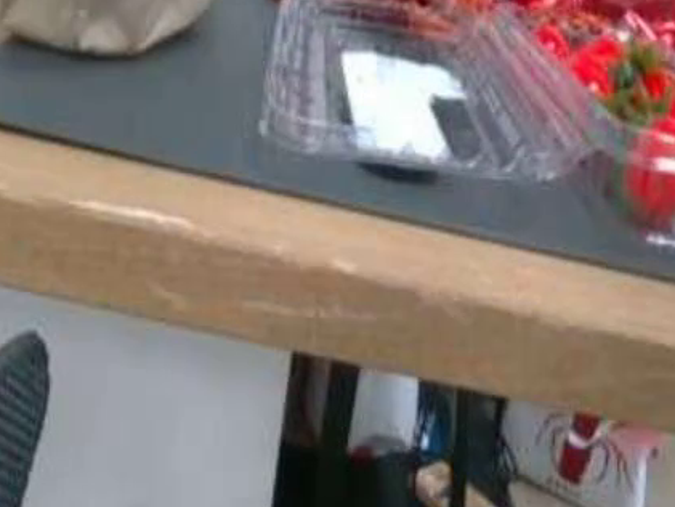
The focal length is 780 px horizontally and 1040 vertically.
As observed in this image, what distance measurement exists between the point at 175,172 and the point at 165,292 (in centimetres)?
3.6

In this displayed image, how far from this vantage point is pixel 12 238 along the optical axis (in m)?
0.20

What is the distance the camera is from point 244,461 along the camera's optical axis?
97.0 centimetres

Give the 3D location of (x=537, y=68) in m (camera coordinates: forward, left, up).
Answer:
(0.307, -0.077, 0.053)

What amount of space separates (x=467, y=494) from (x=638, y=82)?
990 millimetres

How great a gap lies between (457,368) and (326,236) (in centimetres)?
4.4

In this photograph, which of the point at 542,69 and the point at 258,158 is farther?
the point at 542,69

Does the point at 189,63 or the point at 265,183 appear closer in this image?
the point at 265,183

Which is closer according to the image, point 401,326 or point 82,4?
point 401,326

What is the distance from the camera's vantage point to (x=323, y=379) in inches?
47.48

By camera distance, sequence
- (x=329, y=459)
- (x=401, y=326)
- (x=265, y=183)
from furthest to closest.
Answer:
(x=329, y=459) → (x=265, y=183) → (x=401, y=326)

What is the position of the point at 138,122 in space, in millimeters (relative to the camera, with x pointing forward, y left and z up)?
(249, 64, 31)

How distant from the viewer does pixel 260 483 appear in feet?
3.22

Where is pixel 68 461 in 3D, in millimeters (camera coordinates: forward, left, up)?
(961, 339, -198)

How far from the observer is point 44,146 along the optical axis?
22.2cm

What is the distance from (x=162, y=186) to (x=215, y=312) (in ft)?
0.11

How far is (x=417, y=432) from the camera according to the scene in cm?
136.5

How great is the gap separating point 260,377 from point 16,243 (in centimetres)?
75.0

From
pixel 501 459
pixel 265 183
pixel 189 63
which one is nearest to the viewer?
pixel 265 183

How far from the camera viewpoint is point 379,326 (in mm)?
206

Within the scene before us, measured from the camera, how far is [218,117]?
269 mm

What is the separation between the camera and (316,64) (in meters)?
0.33

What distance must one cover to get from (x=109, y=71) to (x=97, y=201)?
0.10 metres
